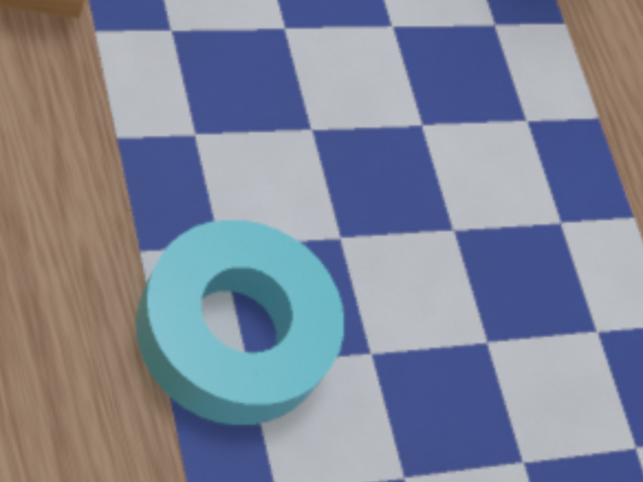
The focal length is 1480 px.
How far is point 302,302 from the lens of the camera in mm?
505

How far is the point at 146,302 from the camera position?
0.488m

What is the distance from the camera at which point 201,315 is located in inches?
19.30

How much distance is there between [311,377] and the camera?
492mm

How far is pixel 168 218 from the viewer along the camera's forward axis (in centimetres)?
52.6

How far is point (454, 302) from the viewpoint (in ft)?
1.797

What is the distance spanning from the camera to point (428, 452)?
0.515m
